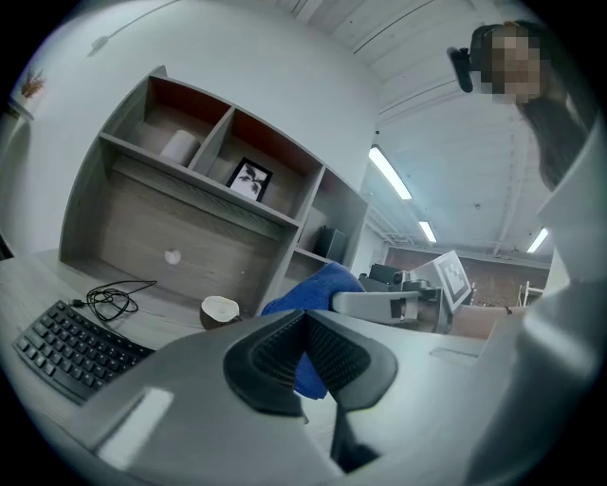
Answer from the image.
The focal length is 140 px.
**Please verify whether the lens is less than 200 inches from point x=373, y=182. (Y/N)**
Y

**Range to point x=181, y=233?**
14.0 inches

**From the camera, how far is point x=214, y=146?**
12.2 inches

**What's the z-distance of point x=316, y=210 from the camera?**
23.1 inches

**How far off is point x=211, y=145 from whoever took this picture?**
11.3 inches

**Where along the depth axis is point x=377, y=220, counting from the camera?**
172.4 inches

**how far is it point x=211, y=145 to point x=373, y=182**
125.7 inches

